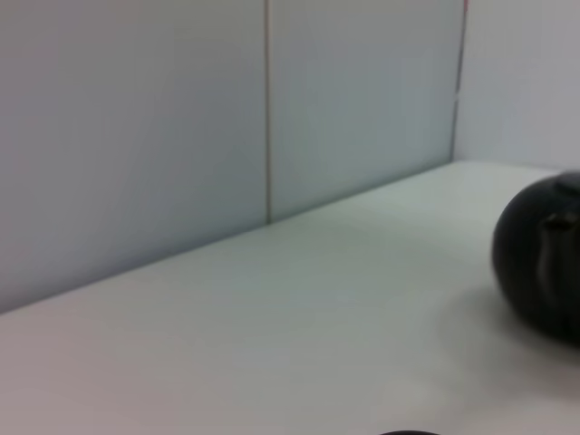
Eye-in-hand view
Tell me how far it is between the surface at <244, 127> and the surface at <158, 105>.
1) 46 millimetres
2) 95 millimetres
2)
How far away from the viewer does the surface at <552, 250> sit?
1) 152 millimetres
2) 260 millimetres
2)
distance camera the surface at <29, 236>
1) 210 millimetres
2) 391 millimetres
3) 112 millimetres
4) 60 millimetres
2)
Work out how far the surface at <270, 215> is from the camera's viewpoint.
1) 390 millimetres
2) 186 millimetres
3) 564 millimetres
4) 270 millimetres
3)
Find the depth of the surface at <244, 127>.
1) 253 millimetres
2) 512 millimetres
2)
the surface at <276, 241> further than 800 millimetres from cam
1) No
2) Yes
1)
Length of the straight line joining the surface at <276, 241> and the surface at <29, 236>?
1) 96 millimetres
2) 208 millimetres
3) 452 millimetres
2)
